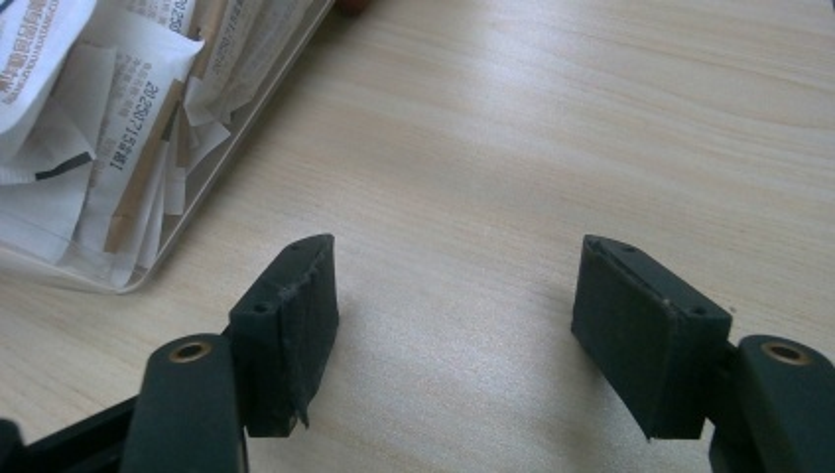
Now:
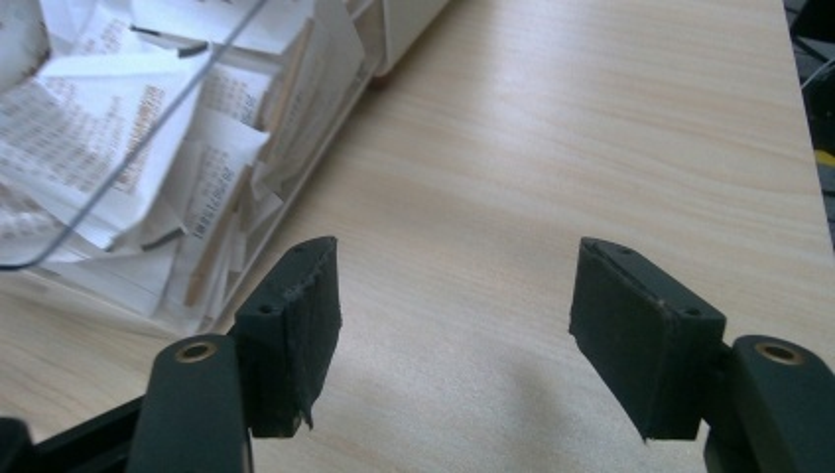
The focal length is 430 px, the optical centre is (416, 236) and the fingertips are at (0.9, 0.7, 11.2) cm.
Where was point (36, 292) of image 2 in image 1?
out of view
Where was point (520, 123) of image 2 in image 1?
[515, 52]
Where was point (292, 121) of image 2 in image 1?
[234, 29]
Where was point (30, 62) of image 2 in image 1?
out of view
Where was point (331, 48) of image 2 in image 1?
out of view
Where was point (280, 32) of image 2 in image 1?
out of view
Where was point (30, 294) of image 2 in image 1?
out of view
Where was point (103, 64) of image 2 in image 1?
out of view
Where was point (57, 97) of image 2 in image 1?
out of view
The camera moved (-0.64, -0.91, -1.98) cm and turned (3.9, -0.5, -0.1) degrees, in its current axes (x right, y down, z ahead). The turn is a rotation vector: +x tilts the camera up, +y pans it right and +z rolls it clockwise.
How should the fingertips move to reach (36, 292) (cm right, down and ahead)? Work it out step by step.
Same point in image 1: out of view, so can't triangulate
Depth by eye ~ 11.8 cm
Right of the camera ~ -10.6 cm
Down from the camera ~ 1.6 cm
Offset = (right, down, depth) - fingertips = (-10.6, 1.6, 11.8) - (0.9, 0.7, 11.2) = (-11.5, 0.9, 0.6) cm
Would the fingertips close on that exact spot? no
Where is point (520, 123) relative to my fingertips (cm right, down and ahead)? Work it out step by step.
Same point in image 1: (515, 52)
Lens distortion: small
With the camera's turn undone = (515, 52) rotated by (-3.9, 0.5, 0.1) degrees = (517, 86)
Disparity in y = 86 - 123 = -37 px
Pixels from centre = 86 - 236 = -150 px
Depth = (focal length * move down - pixels from centre * move ahead) / disparity = (430 * (-0.91) - (-150) * (-1.98)) / (-37) = (-391.3 - 297) / (-37) = -688.3 / (-37) = 18.6 cm
Right of the camera = (x - centre x) * depth / focal length = (520 - 416) * 18.6 / 430 = 4.5 cm
Down from the camera = (y - centre y) * depth / focal length = (123 - 236) * 18.6 / 430 = -4.9 cm
Offset = (right, down, depth) - fingertips = (4.5, -4.9, 18.6) - (0.9, 0.7, 11.2) = (3.6, -5.6, 7.4) cm
Would the fingertips close on that exact spot? no
